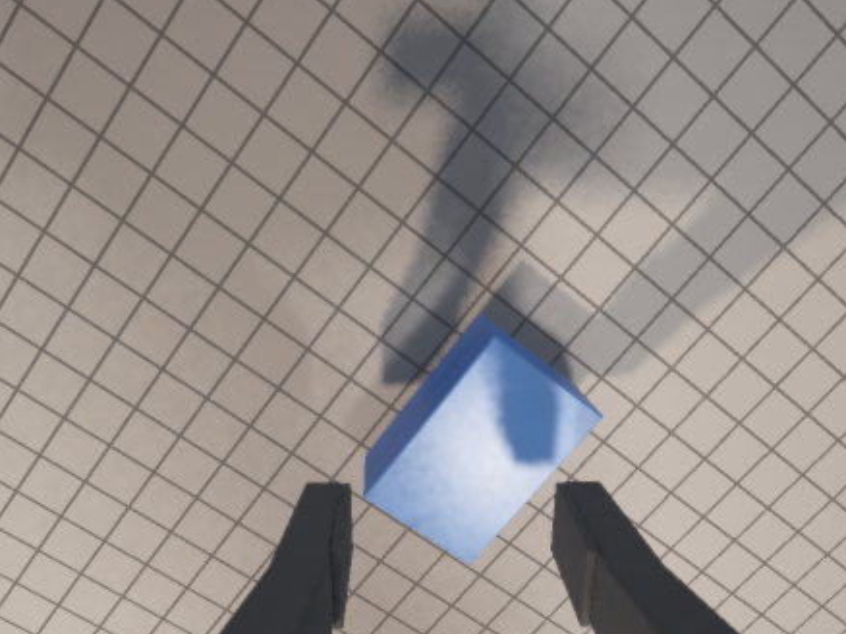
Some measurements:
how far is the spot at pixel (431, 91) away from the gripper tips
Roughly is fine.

4 in

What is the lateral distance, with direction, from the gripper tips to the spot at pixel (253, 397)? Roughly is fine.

Left: 2 in

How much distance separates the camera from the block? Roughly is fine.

6 in

